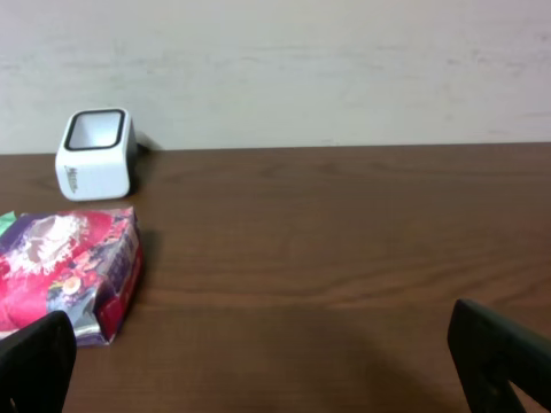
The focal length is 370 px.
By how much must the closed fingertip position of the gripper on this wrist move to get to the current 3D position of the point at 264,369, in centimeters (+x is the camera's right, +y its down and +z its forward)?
(-0.2, 8.3, 17.2)

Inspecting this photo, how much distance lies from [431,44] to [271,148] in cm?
27.3

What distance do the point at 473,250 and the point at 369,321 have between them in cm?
15.3

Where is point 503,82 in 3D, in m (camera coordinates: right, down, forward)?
(0.336, -0.184, 0.566)

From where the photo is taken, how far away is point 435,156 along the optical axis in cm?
57.3

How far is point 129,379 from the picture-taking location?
25.9cm

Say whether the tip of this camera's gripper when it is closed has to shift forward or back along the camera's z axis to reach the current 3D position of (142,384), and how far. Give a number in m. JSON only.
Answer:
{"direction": "forward", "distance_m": 0.161}

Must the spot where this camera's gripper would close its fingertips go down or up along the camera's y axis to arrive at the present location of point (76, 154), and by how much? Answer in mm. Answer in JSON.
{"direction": "up", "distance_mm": 99}

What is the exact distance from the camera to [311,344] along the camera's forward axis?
28.5 centimetres

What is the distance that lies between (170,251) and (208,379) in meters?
0.154

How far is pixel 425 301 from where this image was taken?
0.324 m

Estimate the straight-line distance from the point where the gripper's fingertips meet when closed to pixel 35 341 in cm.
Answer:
5.0

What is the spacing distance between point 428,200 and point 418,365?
0.244 m

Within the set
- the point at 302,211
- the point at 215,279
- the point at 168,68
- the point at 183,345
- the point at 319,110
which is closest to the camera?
the point at 183,345

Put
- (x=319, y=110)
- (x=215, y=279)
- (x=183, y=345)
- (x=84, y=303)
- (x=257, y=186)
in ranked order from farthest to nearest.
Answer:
(x=319, y=110) → (x=257, y=186) → (x=215, y=279) → (x=183, y=345) → (x=84, y=303)

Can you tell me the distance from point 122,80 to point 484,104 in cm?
55.2

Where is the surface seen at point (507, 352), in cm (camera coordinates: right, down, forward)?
(4.6, 2.9, 7.6)

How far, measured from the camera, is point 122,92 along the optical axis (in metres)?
0.553

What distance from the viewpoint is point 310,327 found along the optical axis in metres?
0.299

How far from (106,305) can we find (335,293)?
0.621 ft

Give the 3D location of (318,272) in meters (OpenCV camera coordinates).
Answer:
(0.040, 0.062, 0.355)

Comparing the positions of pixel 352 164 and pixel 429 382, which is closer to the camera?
pixel 429 382

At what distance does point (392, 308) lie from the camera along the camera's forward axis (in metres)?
0.317

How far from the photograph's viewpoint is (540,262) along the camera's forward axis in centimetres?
36.7

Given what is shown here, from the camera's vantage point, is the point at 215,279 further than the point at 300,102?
No

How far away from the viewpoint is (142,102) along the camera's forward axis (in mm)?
563

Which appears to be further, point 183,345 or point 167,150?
point 167,150
